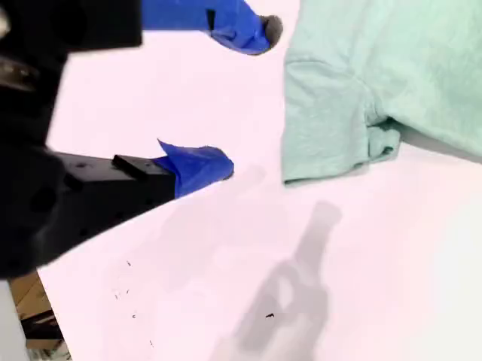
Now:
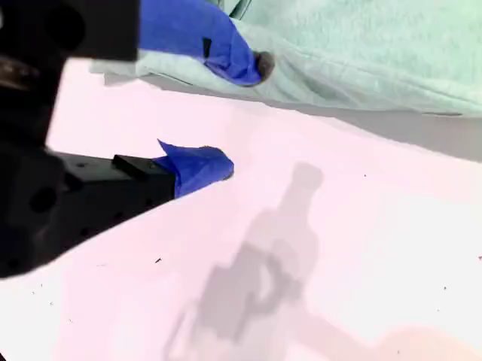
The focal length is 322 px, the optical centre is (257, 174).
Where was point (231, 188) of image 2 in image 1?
[408, 256]
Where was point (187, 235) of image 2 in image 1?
[327, 296]
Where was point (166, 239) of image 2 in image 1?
[293, 289]
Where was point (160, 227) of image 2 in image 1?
[287, 271]
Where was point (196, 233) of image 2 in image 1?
[340, 297]
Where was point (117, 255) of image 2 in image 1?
[224, 285]
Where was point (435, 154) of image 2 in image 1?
out of view
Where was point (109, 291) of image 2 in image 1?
[208, 325]
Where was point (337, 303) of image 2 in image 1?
out of view
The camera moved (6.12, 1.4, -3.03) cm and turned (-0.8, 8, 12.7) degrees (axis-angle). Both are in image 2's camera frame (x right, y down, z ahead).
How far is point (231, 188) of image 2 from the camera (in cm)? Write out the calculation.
Same point in image 1: (408, 256)
Lens distortion: too large to triangulate
Depth ≈ 16.9 cm
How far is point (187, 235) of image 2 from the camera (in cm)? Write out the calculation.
Same point in image 1: (327, 296)
Lens distortion: too large to triangulate
Depth ≈ 18.0 cm
